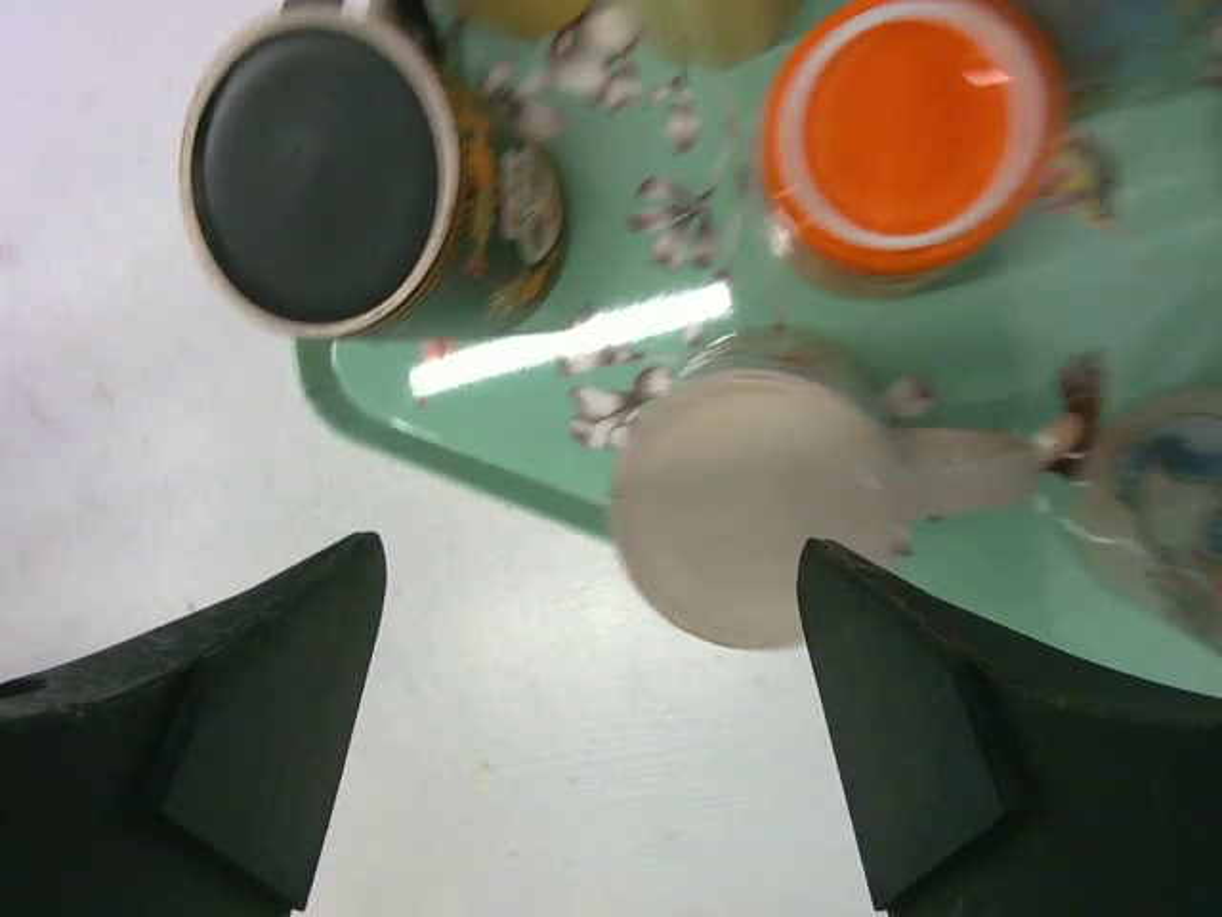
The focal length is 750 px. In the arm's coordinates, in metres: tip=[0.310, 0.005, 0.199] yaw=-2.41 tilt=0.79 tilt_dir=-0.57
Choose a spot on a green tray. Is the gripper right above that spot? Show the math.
Green tray: at (480, 409)
Spot straight below the gripper: (645, 506)
Offset right in the picture ~ -0.108 m
Offset up in the picture ~ 0.018 m
Picture right, in the arm's axes = (cos(yaw), sin(yaw)) = (cos(-2.41), sin(-2.41)) = (-0.744, -0.668)
Picture up, in the arm's axes = (-sin(yaw), cos(yaw)) = (0.668, -0.744)
Move = offset right * picture right + offset up * picture up = -0.108 * (-0.744, -0.668) + 0.018 * (0.668, -0.744) = (0.092, 0.059) m
Goal = tip + move = (0.310, 0.005) + (0.092, 0.059) = (0.402, 0.064) m
Distance to move = sqrt(0.092**2 + 0.059**2) = 0.109 m
Lined up (within 0.02 m)? 0.109 >= 0.02, so no
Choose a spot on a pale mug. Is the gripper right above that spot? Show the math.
Pale mug: at (736, 505)
Spot straight below the gripper: (645, 506)
Offset right in the picture ~ 0.023 m
Offset up in the picture ~ 0.002 m
Picture right, in the arm's axes = (cos(yaw), sin(yaw)) = (cos(-2.41), sin(-2.41)) = (-0.744, -0.668)
Picture up, in the arm's axes = (-sin(yaw), cos(yaw)) = (0.668, -0.744)
Move = offset right * picture right + offset up * picture up = 0.023 * (-0.744, -0.668) + 0.002 * (0.668, -0.744) = (-0.016, -0.017) m
Goal = tip + move = (0.310, 0.005) + (-0.016, -0.017) = (0.294, -0.012) m
Distance to move = sqrt((-0.016)**2 + (-0.017)**2) = 0.023 m
Lined up (within 0.02 m)? 0.023 >= 0.02, so no
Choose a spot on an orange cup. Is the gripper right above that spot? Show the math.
Orange cup: at (915, 125)
Spot straight below the gripper: (645, 506)
Offset right in the picture ~ 0.069 m
Offset up in the picture ~ 0.108 m
Picture right, in the arm's axes = (cos(yaw), sin(yaw)) = (cos(-2.41), sin(-2.41)) = (-0.744, -0.668)
Picture up, in the arm's axes = (-sin(yaw), cos(yaw)) = (0.668, -0.744)
Move = offset right * picture right + offset up * picture up = 0.069 * (-0.744, -0.668) + 0.108 * (0.668, -0.744) = (0.021, -0.126) m
Goal = tip + move = (0.310, 0.005) + (0.021, -0.126) = (0.331, -0.121) m
Distance to move = sqrt(0.021**2 + (-0.126)**2) = 0.128 m
Lined up (within 0.02 m)? 0.128 >= 0.02, so no
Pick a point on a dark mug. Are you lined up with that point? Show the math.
Dark mug: at (327, 172)
Spot straight below the gripper: (645, 506)
Offset right in the picture ~ -0.109 m
Offset up in the picture ~ 0.098 m
Picture right, in the arm's axes = (cos(yaw), sin(yaw)) = (cos(-2.41), sin(-2.41)) = (-0.744, -0.668)
Picture up, in the arm's axes = (-sin(yaw), cos(yaw)) = (0.668, -0.744)
Move = offset right * picture right + offset up * picture up = -0.109 * (-0.744, -0.668) + 0.098 * (0.668, -0.744) = (0.147, 0.000) m
Goal = tip + move = (0.310, 0.005) + (0.147, 0.000) = (0.457, 0.005) m
Distance to move = sqrt(0.147**2 + 0.000**2) = 0.147 m
Lined up (within 0.02 m)? 0.147 >= 0.02, so no
